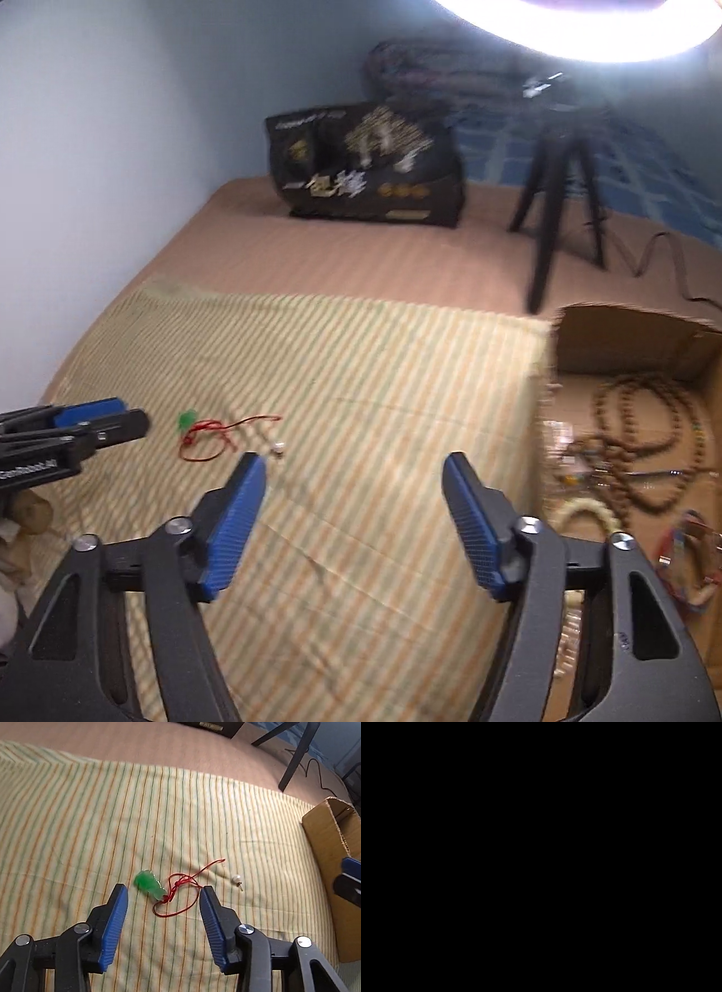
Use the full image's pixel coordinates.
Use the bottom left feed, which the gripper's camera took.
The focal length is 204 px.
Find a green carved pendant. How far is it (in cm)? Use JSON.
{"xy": [149, 884], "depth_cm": 17.2}
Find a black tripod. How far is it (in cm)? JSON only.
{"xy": [302, 745], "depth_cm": 26.9}
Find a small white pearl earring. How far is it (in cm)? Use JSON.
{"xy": [236, 878], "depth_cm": 19.6}
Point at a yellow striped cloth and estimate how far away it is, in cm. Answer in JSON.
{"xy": [62, 835], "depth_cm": 17.3}
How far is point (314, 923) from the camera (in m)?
0.20
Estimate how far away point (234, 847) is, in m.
0.22
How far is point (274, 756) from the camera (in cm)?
38.0
